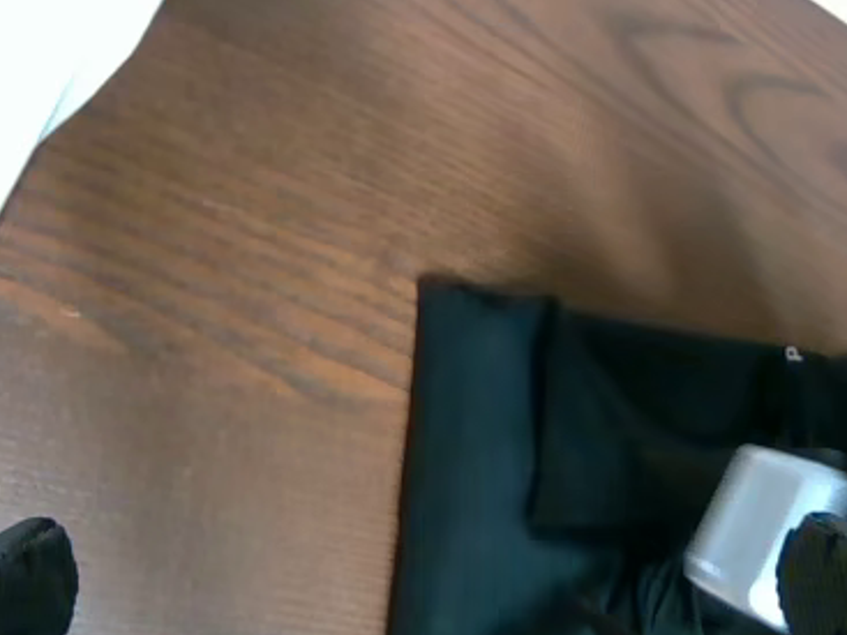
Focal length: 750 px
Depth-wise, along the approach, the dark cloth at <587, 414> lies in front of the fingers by 22.0 cm.
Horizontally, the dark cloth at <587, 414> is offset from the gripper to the right.
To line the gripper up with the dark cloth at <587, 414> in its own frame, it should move 7.3 cm to the right and 13.4 cm down.
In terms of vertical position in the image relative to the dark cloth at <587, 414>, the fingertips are further down.
